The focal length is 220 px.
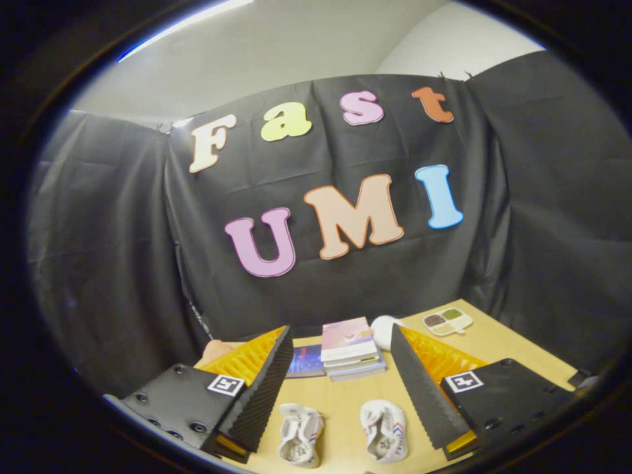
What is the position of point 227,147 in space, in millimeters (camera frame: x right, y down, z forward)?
(-440, -492, 899)

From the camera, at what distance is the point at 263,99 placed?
2.833 ft

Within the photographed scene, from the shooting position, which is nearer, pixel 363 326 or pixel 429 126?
pixel 363 326

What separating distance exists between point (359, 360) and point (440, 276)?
1.870ft

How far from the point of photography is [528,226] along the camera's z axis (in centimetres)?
61.3

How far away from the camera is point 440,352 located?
0.084 m

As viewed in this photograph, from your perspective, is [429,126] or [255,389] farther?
[429,126]

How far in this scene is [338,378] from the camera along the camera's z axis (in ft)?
1.621

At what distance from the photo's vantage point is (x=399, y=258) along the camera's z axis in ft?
2.767

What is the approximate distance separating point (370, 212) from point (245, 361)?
32.14 inches

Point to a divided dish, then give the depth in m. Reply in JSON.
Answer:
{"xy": [447, 321], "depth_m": 0.616}

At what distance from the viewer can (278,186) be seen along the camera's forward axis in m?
0.880

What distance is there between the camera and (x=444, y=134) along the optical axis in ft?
2.526

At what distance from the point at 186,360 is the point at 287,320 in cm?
57.9

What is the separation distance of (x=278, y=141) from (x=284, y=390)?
1078 millimetres

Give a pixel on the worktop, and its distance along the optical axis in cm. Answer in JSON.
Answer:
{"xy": [500, 342], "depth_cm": 39.4}

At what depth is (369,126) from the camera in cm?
81.1

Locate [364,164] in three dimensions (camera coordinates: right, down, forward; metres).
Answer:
(0.190, -0.345, 0.827)
